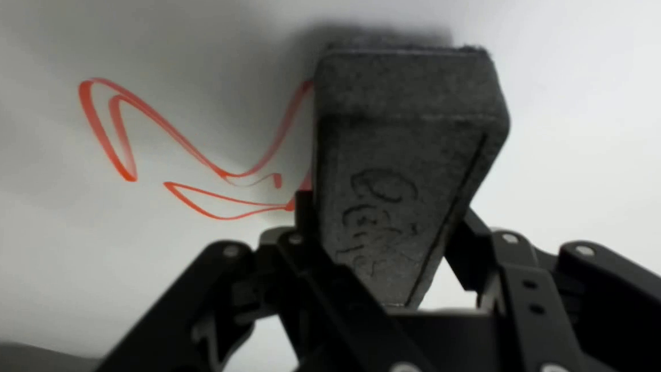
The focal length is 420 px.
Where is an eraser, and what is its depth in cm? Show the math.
Pixel: (410, 151)
Edge pixels: (313, 176), (484, 178)
Span in pixels = sqrt((484 - 313)**2 + (178 - 176)**2) = 171 px
Real span ~ 4.7 cm
Depth = focal length * real span / span in pixels = 420 * 4.7 / 171 = 11.5 cm
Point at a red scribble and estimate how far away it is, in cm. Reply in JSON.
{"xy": [175, 133], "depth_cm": 17.8}
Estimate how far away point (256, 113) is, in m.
0.165
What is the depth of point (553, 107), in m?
0.154
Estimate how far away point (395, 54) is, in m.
0.115
